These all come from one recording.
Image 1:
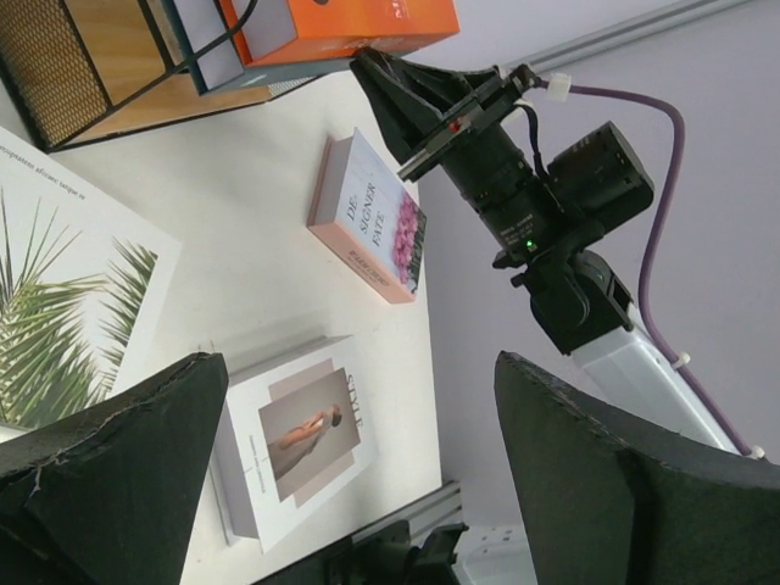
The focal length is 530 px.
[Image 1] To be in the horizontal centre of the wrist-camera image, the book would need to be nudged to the right.
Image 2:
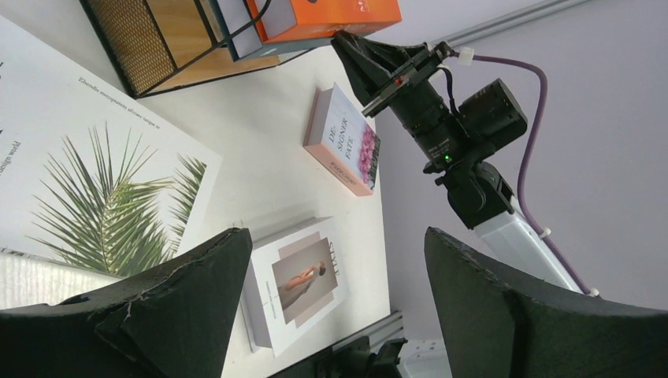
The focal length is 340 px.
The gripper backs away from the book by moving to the right.
